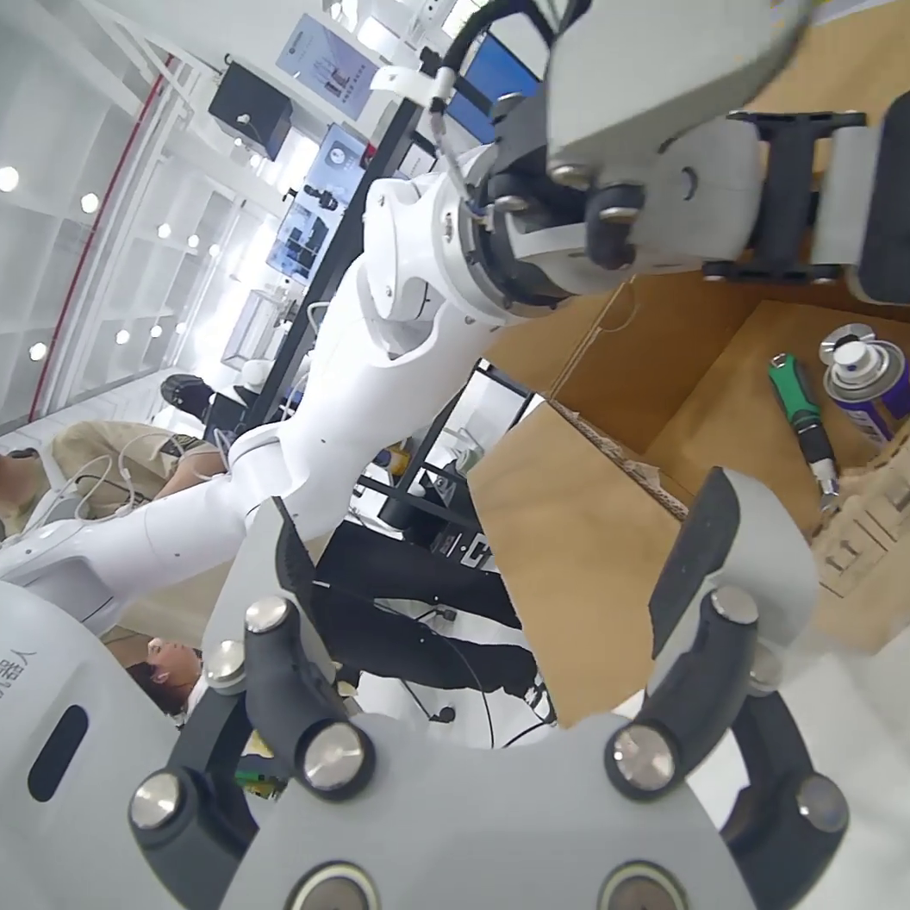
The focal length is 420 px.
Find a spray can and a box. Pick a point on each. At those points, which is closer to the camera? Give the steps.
Spray can: pixel (869, 380), depth ≈ 23.5 cm
Box: pixel (650, 374), depth ≈ 45.4 cm
Comparison: 23.5 < 45.4
Closer: spray can
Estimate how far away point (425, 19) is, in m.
3.624
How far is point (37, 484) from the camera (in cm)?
74.4
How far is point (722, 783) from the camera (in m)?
0.314
